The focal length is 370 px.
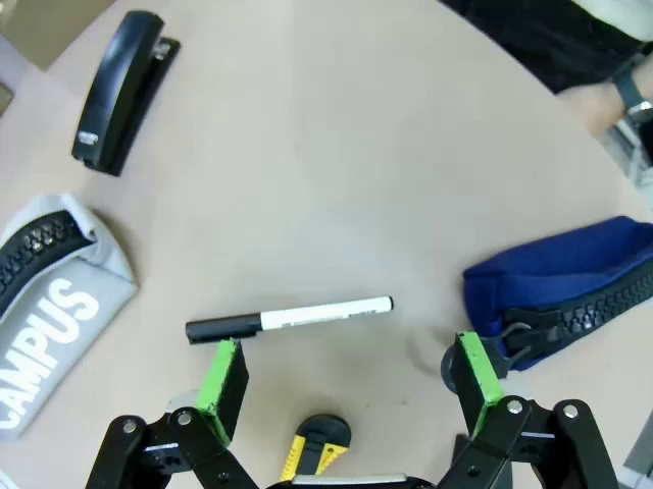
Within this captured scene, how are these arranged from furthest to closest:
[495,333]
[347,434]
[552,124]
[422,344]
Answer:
[552,124], [422,344], [347,434], [495,333]

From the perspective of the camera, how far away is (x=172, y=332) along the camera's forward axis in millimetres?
233

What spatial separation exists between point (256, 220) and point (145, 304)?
0.097 metres

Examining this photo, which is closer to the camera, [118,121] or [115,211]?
[118,121]

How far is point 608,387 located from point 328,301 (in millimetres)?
291

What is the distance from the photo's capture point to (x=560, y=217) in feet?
0.909

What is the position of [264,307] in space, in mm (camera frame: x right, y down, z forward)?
(-41, 36, 243)

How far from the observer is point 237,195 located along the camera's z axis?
24.7cm

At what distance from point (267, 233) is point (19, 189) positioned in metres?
0.215

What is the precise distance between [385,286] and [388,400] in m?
0.082

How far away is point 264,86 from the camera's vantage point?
0.257 metres

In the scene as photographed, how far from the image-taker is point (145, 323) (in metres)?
0.231

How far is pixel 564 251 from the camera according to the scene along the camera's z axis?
24.2 cm

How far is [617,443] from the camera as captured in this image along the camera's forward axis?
0.266 m

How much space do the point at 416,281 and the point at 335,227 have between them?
0.069 m

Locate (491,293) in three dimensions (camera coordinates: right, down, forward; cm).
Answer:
(10.0, 2.5, 20.9)

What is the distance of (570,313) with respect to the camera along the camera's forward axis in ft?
0.567

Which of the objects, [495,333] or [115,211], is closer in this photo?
[495,333]

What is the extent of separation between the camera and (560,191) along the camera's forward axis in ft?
0.919

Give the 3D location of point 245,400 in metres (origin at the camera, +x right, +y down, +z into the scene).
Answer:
(-0.055, 0.100, 0.232)

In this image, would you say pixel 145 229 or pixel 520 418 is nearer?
pixel 520 418

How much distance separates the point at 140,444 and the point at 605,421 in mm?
392

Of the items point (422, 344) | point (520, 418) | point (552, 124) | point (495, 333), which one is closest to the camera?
point (520, 418)
